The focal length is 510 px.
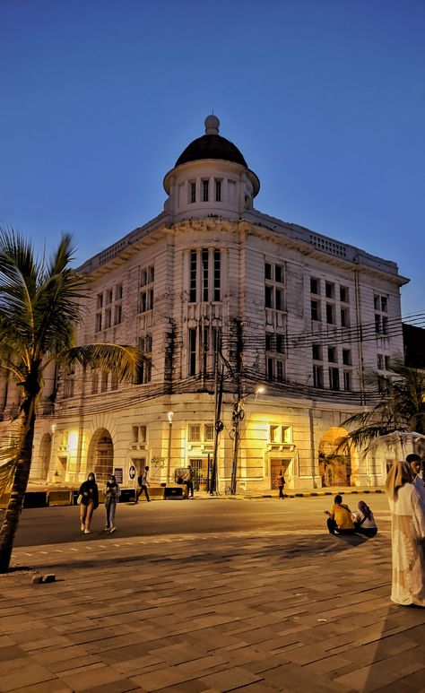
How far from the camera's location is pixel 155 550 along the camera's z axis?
10.7m

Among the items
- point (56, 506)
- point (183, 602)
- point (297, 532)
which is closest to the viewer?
point (183, 602)

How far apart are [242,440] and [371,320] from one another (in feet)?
57.8

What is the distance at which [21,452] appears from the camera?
28.8 ft

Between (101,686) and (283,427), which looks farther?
(283,427)

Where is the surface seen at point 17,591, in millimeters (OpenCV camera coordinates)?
(-2748, 3450, 7117)

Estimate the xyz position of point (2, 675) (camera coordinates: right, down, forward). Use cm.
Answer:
(-175, 275, 421)

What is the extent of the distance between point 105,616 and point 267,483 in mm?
27880

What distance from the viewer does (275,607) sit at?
626cm

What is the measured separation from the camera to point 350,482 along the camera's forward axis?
129 feet

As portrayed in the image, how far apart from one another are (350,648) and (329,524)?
29.1ft

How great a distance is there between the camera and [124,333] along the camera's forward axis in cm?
3906

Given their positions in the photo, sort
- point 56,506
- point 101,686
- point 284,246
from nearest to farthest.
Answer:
point 101,686 < point 56,506 < point 284,246

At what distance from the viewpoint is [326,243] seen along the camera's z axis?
1647 inches

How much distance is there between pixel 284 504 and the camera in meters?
24.0

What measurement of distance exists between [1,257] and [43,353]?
1.91 m

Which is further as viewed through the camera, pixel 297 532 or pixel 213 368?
pixel 213 368

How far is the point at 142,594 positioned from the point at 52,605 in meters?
1.18

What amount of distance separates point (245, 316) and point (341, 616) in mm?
28646

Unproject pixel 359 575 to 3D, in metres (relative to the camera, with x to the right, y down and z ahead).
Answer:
(2.39, 3.73, 8.23)

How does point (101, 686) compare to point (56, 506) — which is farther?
point (56, 506)

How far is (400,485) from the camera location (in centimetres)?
682

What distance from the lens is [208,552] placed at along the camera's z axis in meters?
10.3
